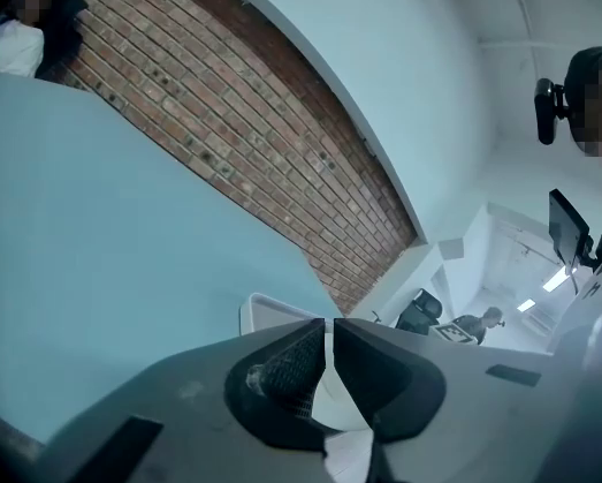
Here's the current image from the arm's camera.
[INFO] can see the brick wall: yes
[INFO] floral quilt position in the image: no floral quilt in view
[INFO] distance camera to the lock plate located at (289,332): can't see any lock plate
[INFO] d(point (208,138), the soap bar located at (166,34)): can't see any soap bar
